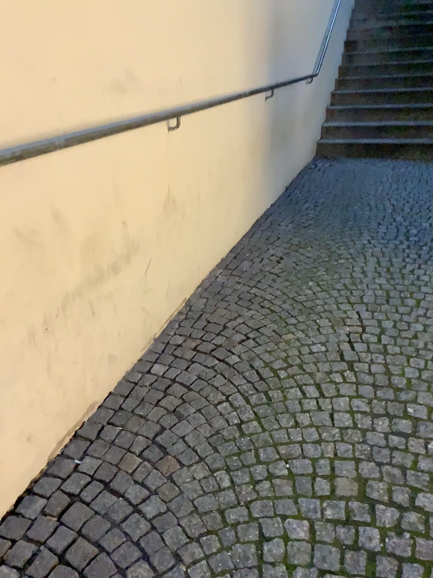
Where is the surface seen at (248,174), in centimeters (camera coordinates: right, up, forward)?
(21, 71, 313)

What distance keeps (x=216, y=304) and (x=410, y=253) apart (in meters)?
1.28

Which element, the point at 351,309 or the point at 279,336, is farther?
the point at 351,309

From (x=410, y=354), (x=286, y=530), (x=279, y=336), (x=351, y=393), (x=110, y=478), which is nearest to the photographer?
(x=286, y=530)

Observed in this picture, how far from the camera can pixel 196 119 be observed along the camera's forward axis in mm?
2266

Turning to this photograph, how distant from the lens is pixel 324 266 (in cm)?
268

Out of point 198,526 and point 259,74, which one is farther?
point 259,74

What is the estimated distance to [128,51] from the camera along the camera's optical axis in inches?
63.8

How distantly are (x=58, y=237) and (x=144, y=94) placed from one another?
2.36ft

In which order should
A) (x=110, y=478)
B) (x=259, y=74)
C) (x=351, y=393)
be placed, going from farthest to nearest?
(x=259, y=74) > (x=351, y=393) > (x=110, y=478)

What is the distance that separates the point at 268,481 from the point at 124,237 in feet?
3.09

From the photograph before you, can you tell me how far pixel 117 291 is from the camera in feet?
5.59

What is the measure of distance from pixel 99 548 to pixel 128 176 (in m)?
1.16

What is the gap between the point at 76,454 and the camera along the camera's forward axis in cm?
142

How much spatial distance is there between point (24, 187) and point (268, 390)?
1027mm

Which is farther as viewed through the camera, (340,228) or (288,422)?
(340,228)

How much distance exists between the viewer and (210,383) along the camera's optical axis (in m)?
1.73

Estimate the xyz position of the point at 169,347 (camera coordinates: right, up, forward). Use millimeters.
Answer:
(-190, -266, 1958)

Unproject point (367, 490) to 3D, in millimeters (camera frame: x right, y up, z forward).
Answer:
(408, -555, 1282)

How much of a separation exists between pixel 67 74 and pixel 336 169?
3.87 m

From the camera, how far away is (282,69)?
3.86 m

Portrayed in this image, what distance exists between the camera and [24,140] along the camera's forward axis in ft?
3.94

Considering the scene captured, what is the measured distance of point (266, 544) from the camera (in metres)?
1.16
